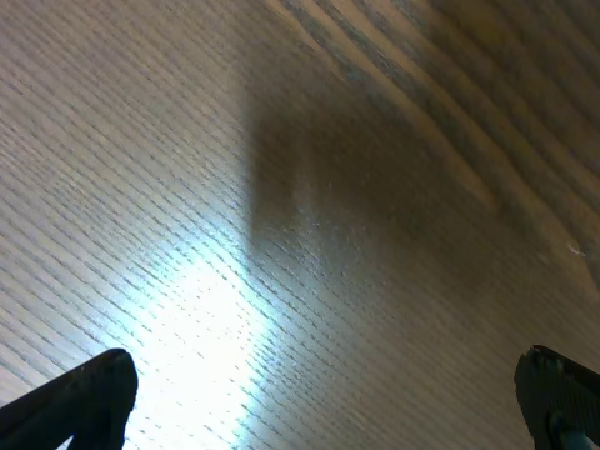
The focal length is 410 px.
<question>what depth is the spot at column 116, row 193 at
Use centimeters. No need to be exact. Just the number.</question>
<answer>16</answer>
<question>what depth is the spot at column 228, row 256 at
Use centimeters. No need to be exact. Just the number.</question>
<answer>16</answer>
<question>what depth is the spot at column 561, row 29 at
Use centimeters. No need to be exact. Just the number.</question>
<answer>14</answer>
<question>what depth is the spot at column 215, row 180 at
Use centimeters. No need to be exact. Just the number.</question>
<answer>16</answer>
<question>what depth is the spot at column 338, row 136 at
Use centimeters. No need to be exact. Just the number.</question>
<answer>15</answer>
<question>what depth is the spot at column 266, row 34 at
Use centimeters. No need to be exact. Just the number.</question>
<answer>15</answer>
